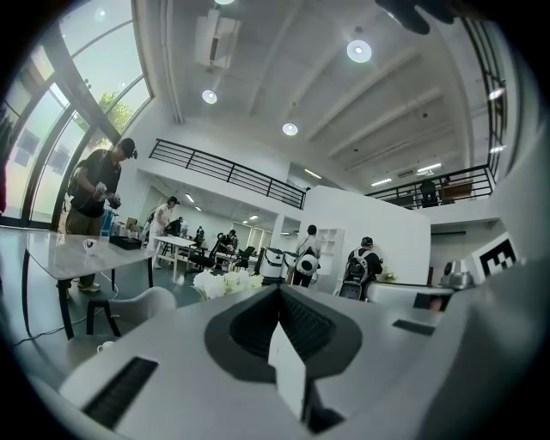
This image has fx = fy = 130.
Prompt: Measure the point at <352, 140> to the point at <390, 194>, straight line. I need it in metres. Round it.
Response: ~2.6 meters

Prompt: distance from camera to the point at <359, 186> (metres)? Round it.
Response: ~6.4 meters

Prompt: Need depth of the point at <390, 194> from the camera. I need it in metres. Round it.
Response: ~3.4 meters

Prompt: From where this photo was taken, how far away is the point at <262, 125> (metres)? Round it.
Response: ~4.7 meters

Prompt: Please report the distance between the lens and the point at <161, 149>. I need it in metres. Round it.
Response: ~3.3 meters

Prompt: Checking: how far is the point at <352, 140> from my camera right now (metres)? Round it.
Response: ~4.3 meters

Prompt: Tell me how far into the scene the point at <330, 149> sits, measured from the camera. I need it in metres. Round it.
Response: ~5.4 meters

